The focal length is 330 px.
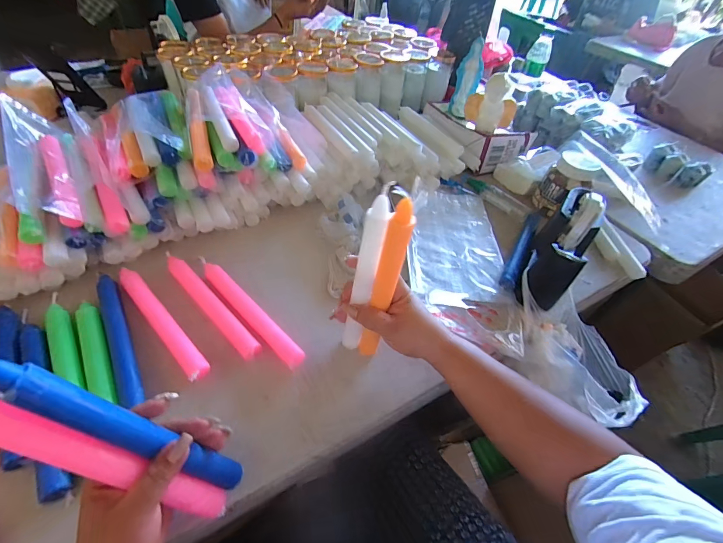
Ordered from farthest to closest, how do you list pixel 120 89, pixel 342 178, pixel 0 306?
pixel 120 89 > pixel 342 178 > pixel 0 306

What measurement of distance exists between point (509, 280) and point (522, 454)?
239 millimetres

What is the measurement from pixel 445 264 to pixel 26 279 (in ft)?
1.825

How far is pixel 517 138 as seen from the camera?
2.265 ft

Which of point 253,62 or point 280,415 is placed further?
point 253,62

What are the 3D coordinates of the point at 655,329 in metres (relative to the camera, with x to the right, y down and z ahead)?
(1.020, 0.201, 1.148)

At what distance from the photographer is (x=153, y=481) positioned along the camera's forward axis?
0.789 ft

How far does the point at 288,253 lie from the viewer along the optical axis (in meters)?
0.507

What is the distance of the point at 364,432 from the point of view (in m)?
0.368

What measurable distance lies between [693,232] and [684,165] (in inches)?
8.10

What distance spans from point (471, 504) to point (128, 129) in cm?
72.9

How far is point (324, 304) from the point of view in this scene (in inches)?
17.74

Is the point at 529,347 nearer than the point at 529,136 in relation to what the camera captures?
Yes

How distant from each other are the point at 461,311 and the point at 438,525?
0.269 m

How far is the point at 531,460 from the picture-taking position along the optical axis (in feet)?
1.052

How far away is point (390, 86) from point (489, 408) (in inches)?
30.33

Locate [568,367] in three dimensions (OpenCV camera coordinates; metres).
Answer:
(0.275, 0.127, 0.439)

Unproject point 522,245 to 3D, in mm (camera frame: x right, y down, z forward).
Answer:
(262, -42, 539)

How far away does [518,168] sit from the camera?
671 mm

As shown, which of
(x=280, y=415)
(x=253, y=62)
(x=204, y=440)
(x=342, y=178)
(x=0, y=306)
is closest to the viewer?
(x=204, y=440)

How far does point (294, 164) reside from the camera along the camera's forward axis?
53.0 cm

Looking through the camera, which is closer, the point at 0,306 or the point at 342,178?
the point at 0,306

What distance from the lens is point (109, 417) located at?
0.764 feet
